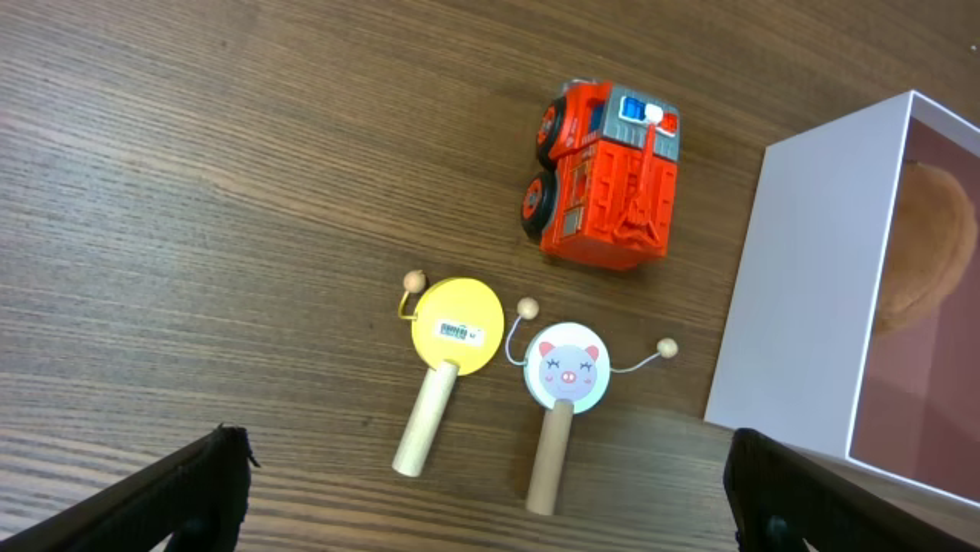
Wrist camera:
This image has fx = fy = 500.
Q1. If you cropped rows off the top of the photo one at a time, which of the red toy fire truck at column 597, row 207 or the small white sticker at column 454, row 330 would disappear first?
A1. The red toy fire truck

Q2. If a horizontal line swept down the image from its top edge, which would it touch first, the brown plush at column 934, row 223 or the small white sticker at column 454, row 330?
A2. The brown plush

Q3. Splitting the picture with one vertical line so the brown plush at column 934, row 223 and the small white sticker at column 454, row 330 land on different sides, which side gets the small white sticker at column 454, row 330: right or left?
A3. Left

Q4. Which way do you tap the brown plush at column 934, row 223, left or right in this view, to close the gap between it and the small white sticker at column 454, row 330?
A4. Left

